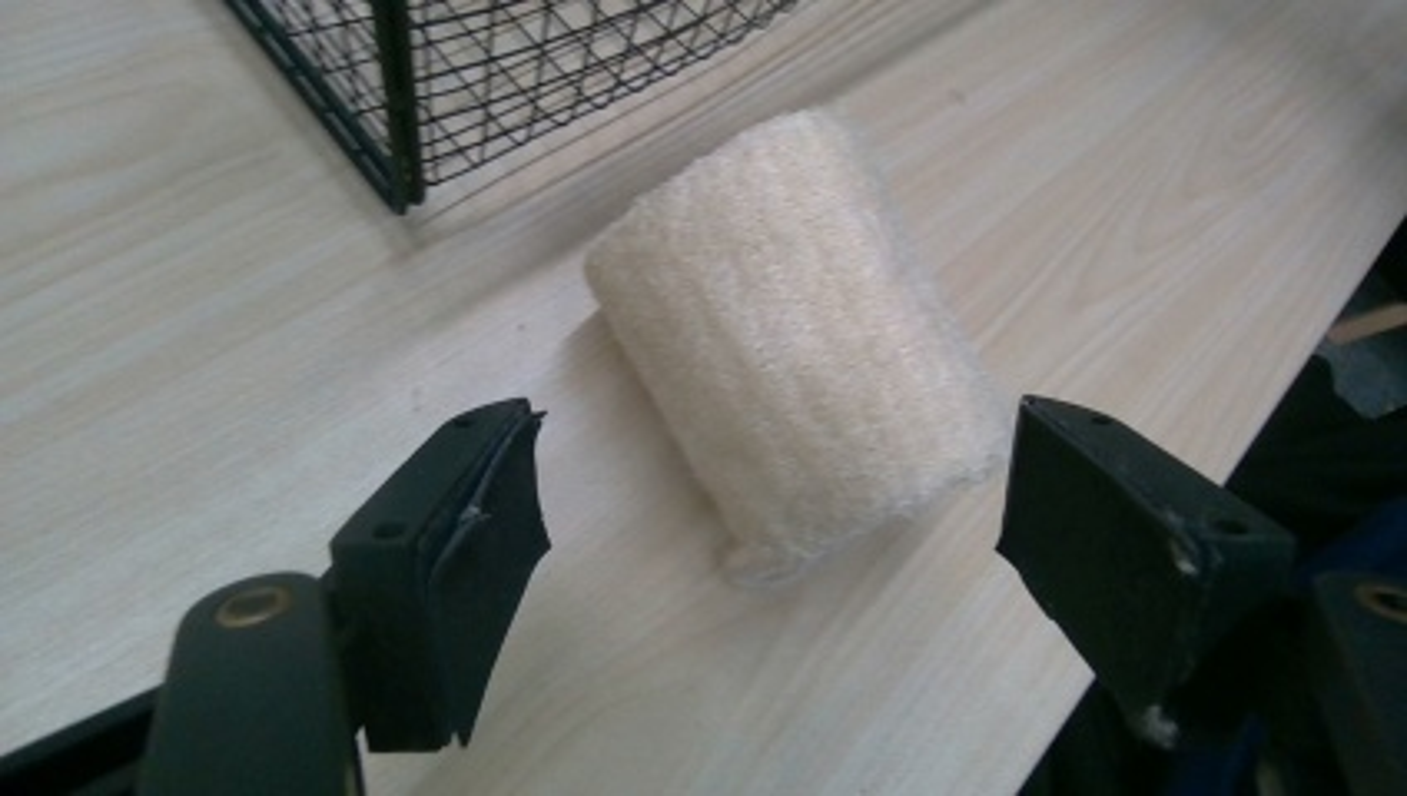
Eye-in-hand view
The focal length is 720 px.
To fit around the loofah sponge at pixel (798, 349), the fingers should spread 58 mm.
The camera's distance to the loofah sponge at pixel (798, 349) comes out to 128 mm.
